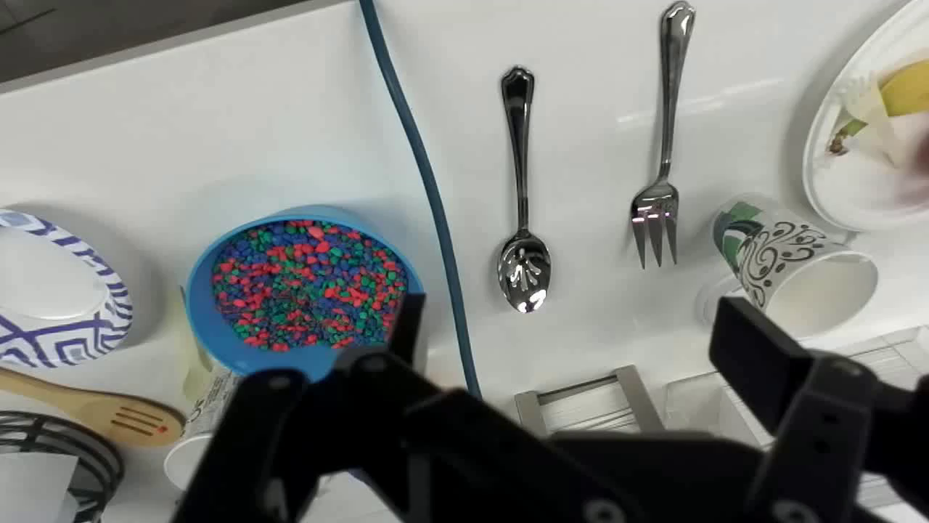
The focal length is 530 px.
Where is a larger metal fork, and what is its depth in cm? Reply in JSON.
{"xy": [653, 213], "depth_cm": 46.3}
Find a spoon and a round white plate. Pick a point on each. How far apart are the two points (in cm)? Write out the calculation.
Spoon: at (524, 266), depth ≈ 46.4 cm
Round white plate: at (869, 197), depth ≈ 49.5 cm
Gap across the image ≈ 32.9 cm
Depth gap = 49.5 − 46.4 = 3.1 cm
Distance = √(gap across the image² + depth gap²) = √(32.9² + 3.1²) = 33.0 cm
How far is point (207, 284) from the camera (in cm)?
39.1
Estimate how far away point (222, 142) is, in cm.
38.4
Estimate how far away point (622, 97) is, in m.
0.404
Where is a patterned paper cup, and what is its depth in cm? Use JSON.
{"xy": [808, 278], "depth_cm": 40.2}
